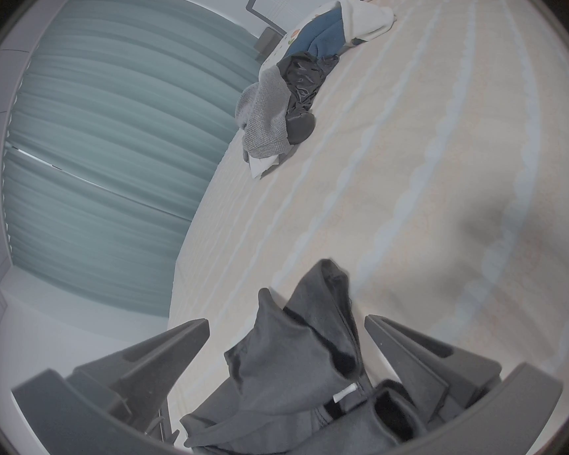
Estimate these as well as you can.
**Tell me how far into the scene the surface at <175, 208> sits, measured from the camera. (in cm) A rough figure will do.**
142 cm

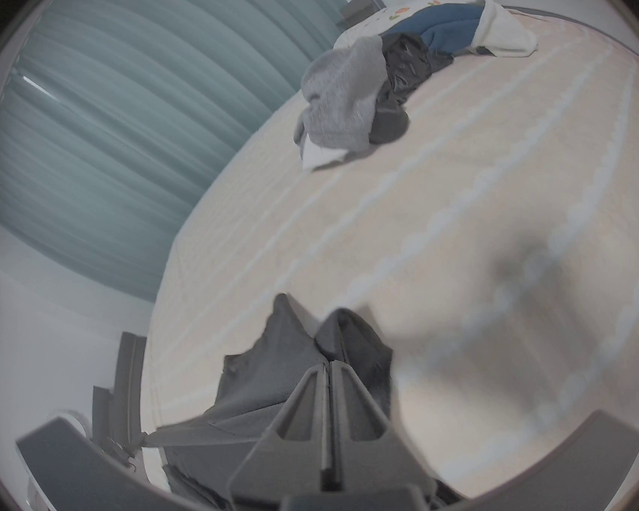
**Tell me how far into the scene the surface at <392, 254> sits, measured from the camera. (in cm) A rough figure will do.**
16 cm

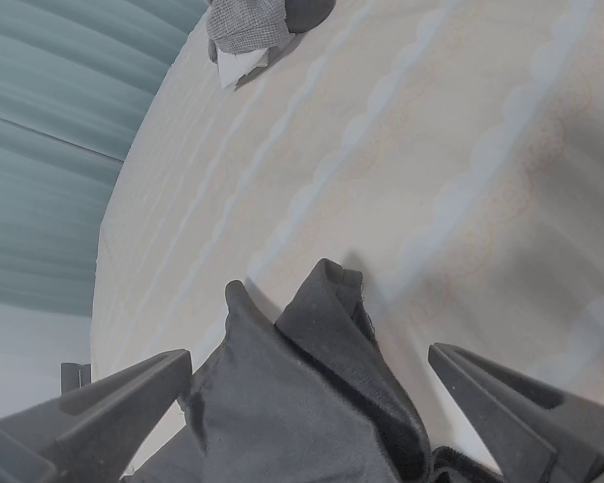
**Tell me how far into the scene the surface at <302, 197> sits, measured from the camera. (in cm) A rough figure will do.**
17 cm

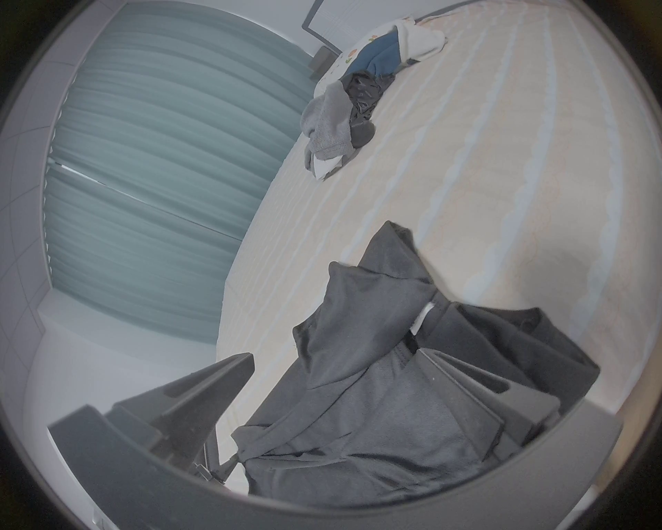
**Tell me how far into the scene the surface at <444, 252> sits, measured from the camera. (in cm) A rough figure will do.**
14 cm

